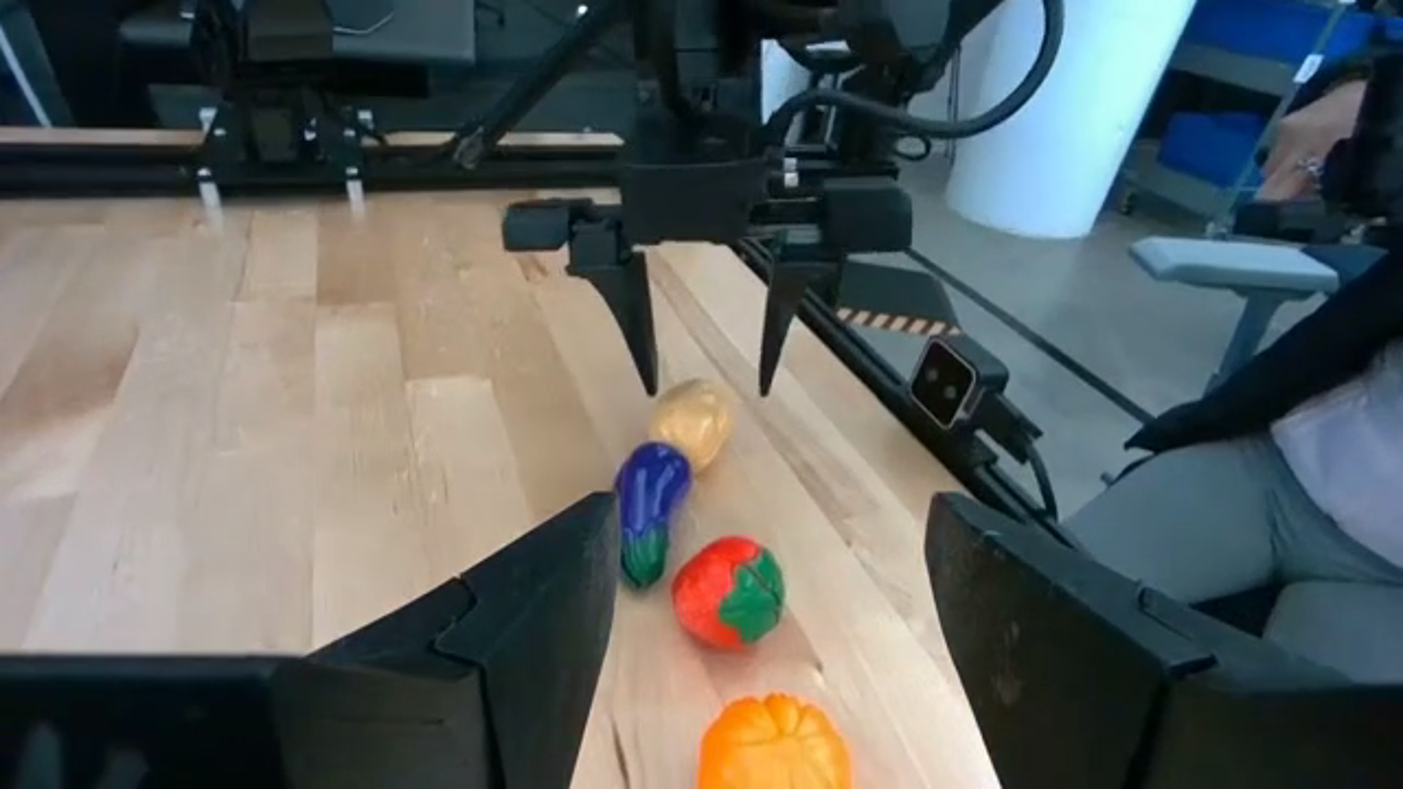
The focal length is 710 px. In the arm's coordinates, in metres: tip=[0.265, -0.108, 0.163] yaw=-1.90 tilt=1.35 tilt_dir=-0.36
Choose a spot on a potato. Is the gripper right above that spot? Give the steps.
Potato: at (691, 417)
Spot straight below the gripper: below the image
Error right in the image ≈ -0.002 m
Error up in the image ≈ 0.222 m
Image right, in the arm's axes = (cos(yaw), sin(yaw)) = (cos(-1.90), sin(-1.90)) = (-0.323, -0.946)
Image up, in the arm's axes = (-sin(yaw), cos(yaw)) = (0.946, -0.323)
Move = error right × image right + error up × image up = -0.002 × (-0.323, -0.946) + 0.222 × (0.946, -0.323) = (0.211, -0.070) m
Goal = tip + move = (0.265, -0.108) + (0.211, -0.070) = (0.476, -0.178) m
Distance to move = √(0.211² + (-0.070)²) = 0.222 m
Lined up (within 0.02 m)? 0.222 ≥ 0.02, so no
